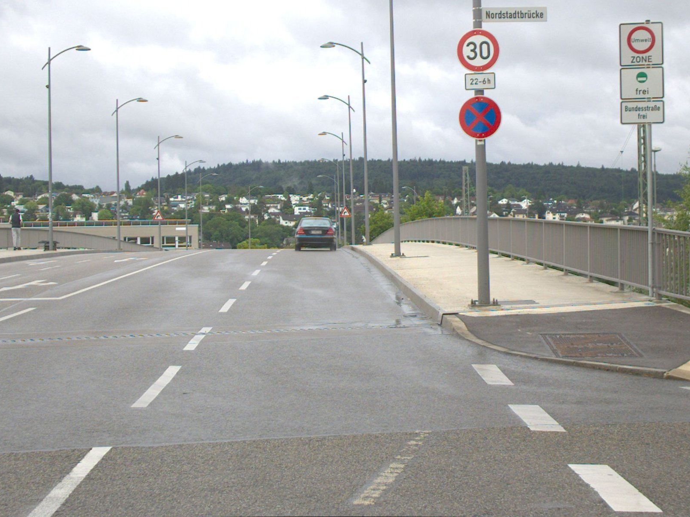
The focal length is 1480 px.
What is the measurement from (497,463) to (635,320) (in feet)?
30.8

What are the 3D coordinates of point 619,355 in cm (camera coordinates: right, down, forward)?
(299, 105, 1613)

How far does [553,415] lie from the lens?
1188 cm

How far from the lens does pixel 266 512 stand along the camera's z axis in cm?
795

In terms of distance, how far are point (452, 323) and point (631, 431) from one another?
844 centimetres

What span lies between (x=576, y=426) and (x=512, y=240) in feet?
84.1

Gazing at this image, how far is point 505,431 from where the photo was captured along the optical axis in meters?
11.1

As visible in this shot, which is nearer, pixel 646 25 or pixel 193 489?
pixel 193 489

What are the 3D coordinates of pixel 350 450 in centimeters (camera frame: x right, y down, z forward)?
(4, 129, 997)

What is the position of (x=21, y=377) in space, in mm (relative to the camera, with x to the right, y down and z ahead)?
(-3066, 1122, 13965)

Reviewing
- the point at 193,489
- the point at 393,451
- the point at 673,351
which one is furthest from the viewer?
the point at 673,351

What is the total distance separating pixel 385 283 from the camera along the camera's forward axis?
101 ft

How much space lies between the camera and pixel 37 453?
9.81 meters

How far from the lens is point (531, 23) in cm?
2017

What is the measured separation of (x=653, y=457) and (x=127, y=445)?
3.58m

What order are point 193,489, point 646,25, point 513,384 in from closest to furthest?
point 193,489
point 513,384
point 646,25

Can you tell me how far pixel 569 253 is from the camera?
2837 centimetres

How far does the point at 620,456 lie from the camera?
9.95m

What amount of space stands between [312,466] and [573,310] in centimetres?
1125

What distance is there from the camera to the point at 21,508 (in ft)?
26.1

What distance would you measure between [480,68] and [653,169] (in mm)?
57539

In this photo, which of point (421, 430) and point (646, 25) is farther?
point (646, 25)

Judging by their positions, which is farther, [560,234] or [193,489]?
[560,234]
